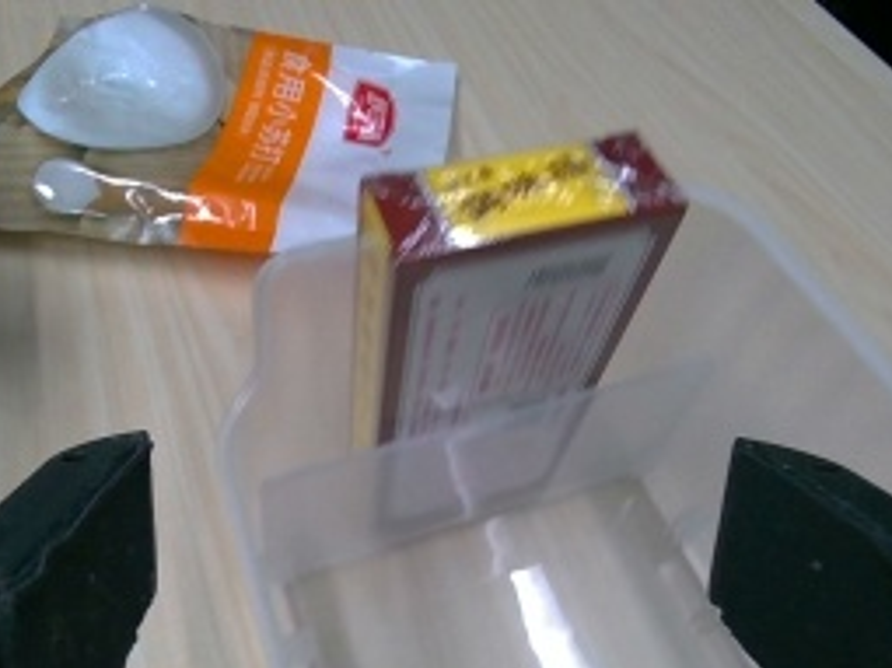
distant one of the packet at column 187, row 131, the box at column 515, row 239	packet
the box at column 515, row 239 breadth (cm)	6.2
